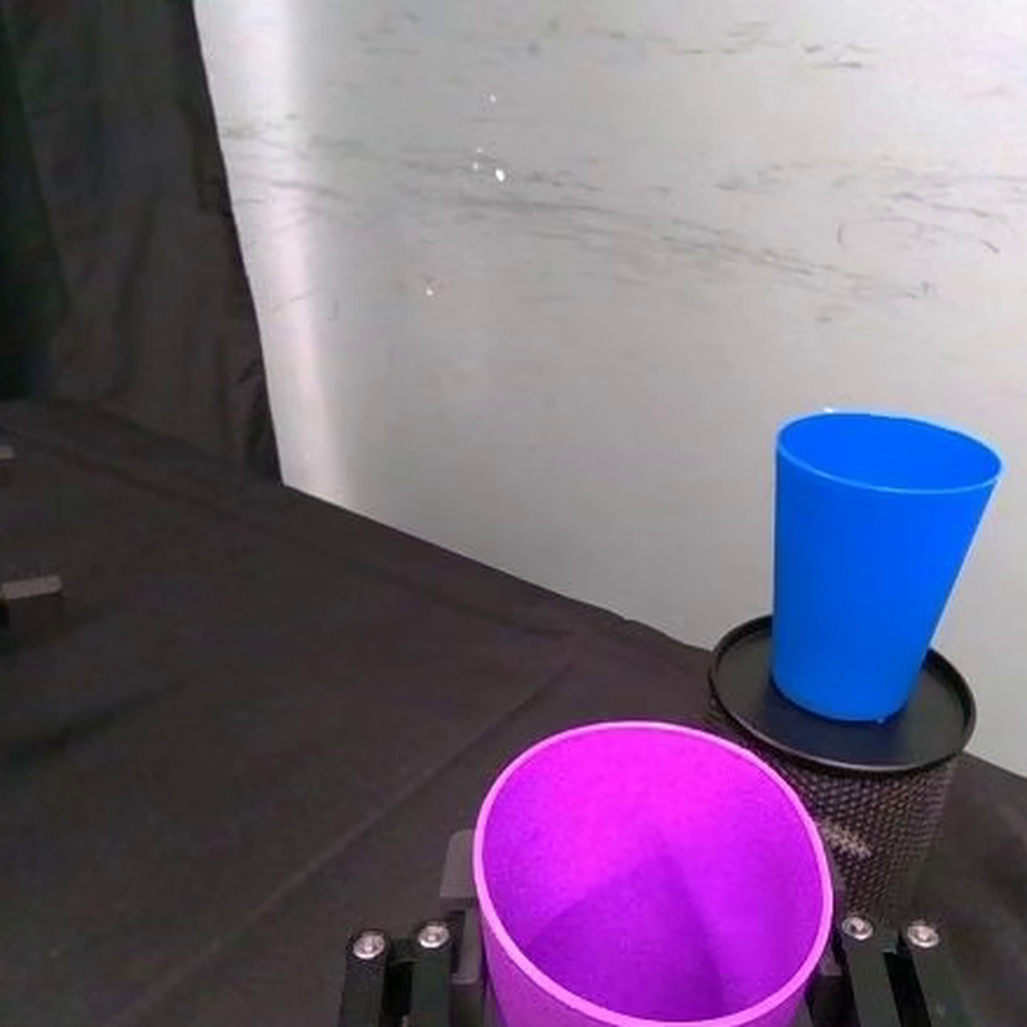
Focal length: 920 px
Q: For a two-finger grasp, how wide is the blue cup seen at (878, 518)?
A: 0.051 m
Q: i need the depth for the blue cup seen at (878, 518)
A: 0.243 m
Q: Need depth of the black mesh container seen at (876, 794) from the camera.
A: 0.267 m
